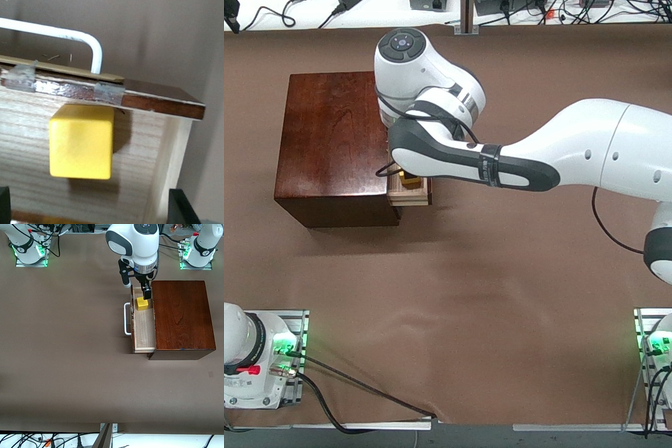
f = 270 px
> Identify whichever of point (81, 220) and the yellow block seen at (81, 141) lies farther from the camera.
Point (81, 220)
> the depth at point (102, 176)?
21.8 cm
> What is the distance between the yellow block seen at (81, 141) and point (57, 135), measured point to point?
2.0 cm
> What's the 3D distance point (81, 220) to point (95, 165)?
10.1 cm
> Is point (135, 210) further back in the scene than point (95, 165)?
Yes
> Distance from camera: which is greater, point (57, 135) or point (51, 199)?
Point (51, 199)
